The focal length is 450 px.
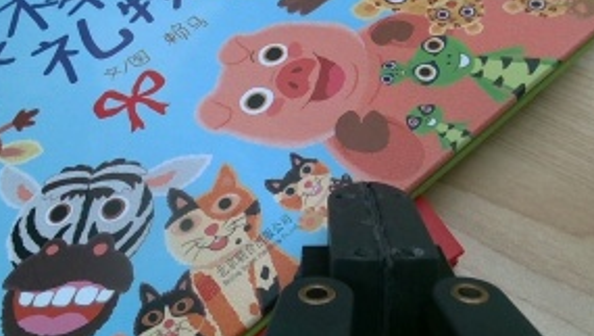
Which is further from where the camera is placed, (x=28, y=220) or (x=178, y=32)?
(x=178, y=32)

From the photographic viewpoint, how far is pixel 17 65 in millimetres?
164

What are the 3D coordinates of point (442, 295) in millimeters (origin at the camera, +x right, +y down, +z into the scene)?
(22, 19, 66)

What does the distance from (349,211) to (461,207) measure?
5.3cm

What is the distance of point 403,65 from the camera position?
129mm

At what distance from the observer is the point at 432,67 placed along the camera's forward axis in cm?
12.6

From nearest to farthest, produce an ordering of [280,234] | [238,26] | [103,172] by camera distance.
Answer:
[280,234], [103,172], [238,26]

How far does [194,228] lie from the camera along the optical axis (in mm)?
114

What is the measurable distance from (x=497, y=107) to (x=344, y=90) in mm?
41

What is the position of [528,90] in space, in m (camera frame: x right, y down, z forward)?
(0.062, -0.021, 0.118)

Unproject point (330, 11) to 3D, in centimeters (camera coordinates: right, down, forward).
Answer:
(1.1, -5.0, 14.7)

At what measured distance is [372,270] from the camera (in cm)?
7.0

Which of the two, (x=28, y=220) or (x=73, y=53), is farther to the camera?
(x=73, y=53)

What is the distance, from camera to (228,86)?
0.453 ft

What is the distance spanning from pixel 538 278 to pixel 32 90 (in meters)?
0.163

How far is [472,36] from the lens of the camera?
13.0 cm

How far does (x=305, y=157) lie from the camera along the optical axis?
119 millimetres

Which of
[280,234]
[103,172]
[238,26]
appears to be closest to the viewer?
[280,234]

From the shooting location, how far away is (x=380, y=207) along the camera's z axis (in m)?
0.086

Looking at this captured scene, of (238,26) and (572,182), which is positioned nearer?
(572,182)

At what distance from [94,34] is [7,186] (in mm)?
61
